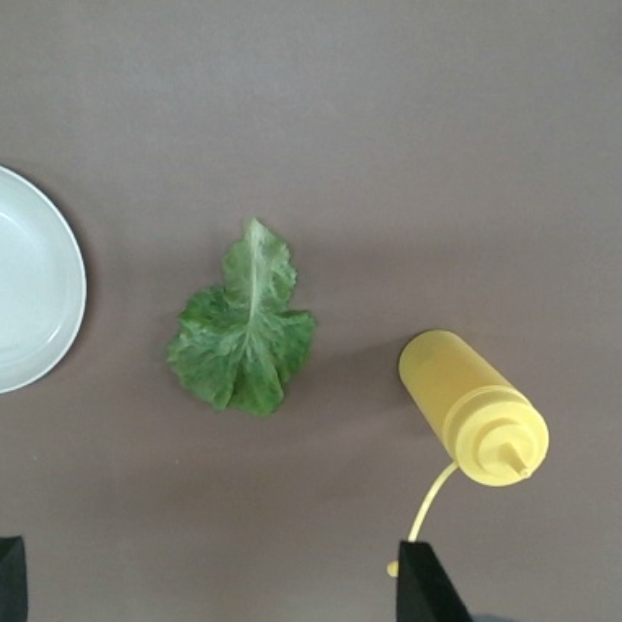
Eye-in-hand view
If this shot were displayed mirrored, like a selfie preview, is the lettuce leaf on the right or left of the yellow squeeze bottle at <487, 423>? right
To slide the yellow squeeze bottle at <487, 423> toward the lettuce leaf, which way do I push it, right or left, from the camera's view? left
